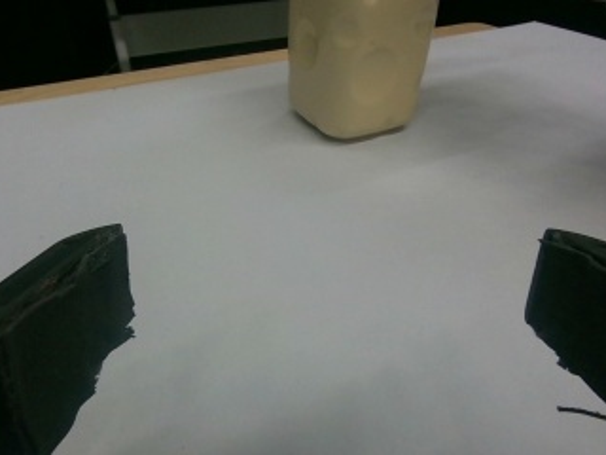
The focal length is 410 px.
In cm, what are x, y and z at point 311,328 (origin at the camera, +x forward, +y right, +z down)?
(18.0, 0.4, 4.4)

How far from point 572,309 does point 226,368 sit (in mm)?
124

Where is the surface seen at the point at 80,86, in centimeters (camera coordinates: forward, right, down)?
(42.7, -23.6, -15.0)

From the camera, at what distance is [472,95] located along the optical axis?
0.39 m

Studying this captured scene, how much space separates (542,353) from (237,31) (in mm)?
1734

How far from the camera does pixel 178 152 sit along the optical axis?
29.1 cm

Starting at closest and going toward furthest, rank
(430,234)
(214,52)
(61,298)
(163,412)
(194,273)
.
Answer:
1. (61,298)
2. (163,412)
3. (194,273)
4. (430,234)
5. (214,52)

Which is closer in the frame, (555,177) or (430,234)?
(430,234)

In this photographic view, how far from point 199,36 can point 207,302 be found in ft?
5.46

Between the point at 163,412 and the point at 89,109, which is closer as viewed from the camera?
the point at 163,412

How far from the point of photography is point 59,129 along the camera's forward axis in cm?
31.1

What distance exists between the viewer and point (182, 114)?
0.34 meters

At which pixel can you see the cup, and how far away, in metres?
[362,65], 0.269 metres

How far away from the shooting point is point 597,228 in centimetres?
24.3

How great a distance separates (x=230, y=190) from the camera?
0.845 ft

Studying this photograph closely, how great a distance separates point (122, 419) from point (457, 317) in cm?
14.4

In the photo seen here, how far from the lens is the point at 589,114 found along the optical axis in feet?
1.20

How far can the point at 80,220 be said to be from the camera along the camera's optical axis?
0.751ft
